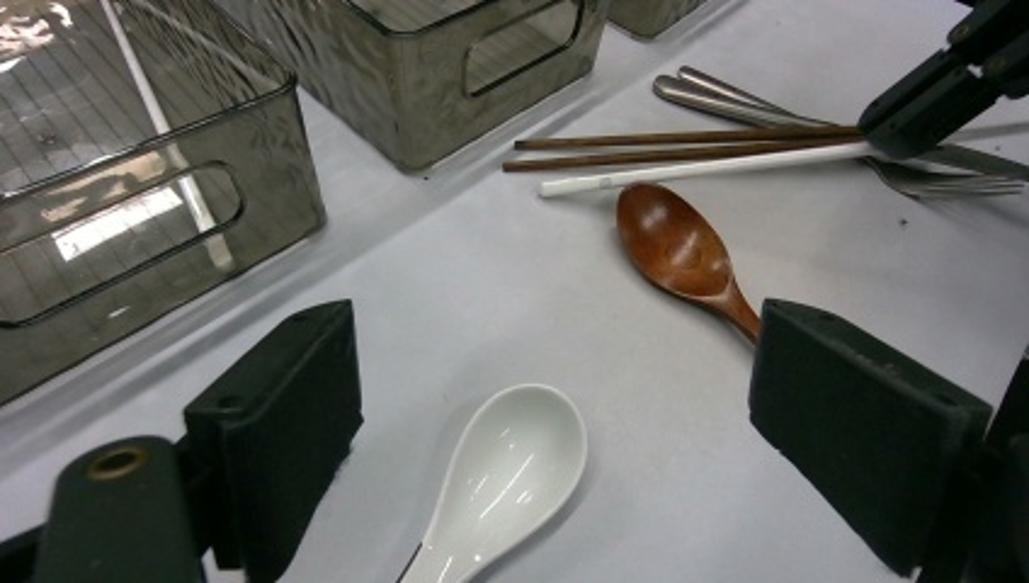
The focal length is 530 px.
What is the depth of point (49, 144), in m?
0.251
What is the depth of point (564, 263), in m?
0.247
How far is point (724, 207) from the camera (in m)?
0.277
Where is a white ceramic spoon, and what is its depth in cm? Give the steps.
Position in the image: (510, 474)
Opposite edges: (446, 470), (546, 520)
Apparent span = sqrt((546 - 446)^2 + (520 - 470)^2) = 112 px
Physical span ≈ 3.7 cm
Depth = focal length * physical span / apparent span = 530 * 3.7 / 112 = 17.5 cm
